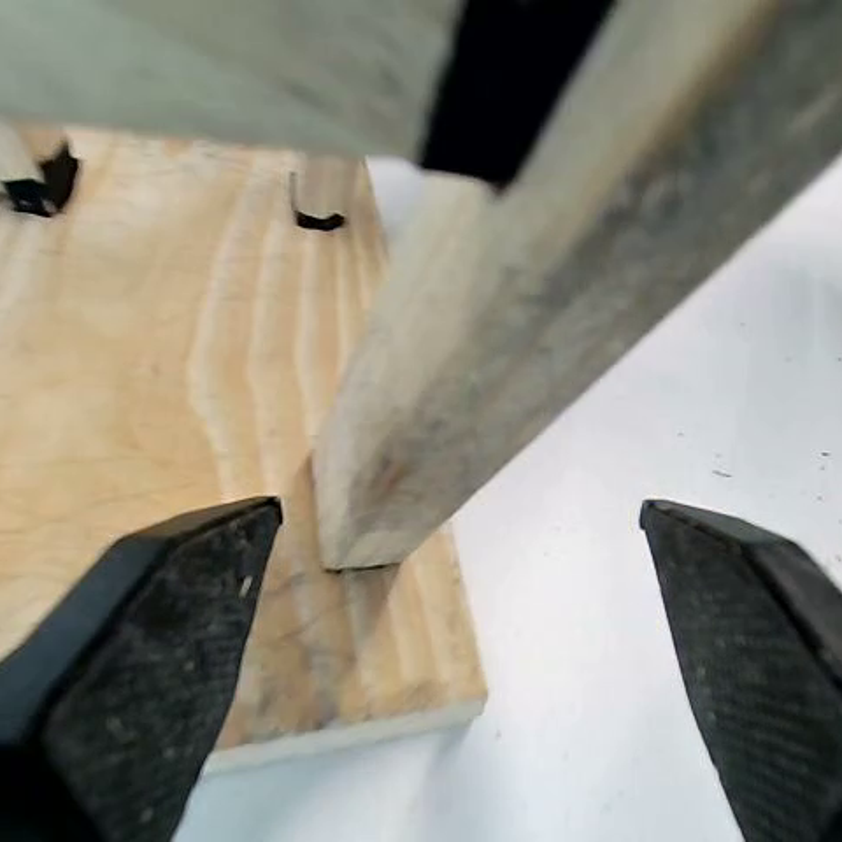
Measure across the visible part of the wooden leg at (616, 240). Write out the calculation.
Real size ≈ 2.3 cm
Endpoints: (533, 151), (675, 304)
Apparent size = √((675 - 533)² + (304 - 151)²) = 209 px
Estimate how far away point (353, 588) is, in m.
0.125
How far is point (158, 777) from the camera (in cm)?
6.3
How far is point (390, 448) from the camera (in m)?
0.088
